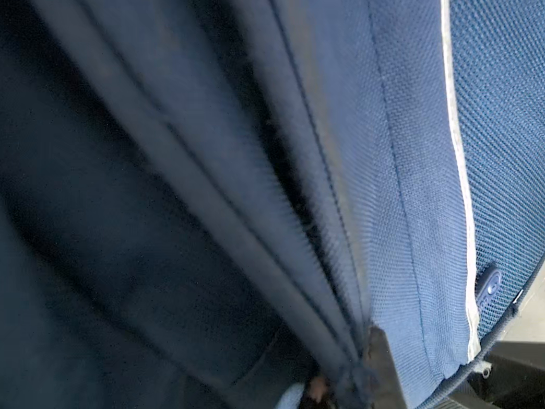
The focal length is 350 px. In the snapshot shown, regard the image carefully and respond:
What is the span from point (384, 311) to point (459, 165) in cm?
4.7

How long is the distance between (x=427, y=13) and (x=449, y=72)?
0.019 metres

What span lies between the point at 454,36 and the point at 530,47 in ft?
0.159

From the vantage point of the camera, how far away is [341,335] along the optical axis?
8.1 centimetres

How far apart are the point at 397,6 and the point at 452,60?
2.7cm

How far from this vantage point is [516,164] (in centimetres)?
11.9

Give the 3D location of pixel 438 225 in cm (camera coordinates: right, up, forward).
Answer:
(5.2, -0.6, 10.2)

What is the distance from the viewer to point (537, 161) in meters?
0.129

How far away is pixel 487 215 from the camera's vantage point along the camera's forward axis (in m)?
0.120

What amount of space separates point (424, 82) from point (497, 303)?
118mm

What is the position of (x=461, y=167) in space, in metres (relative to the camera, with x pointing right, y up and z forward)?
(0.059, 0.010, 0.099)

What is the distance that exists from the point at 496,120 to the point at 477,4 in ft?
0.129

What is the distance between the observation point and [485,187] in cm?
11.2

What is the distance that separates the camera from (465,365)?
144 millimetres

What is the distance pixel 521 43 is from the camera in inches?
3.77

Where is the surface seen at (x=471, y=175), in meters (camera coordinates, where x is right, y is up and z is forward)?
(0.066, 0.008, 0.105)

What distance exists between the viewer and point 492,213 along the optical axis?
0.399 ft

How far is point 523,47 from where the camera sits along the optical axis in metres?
0.098
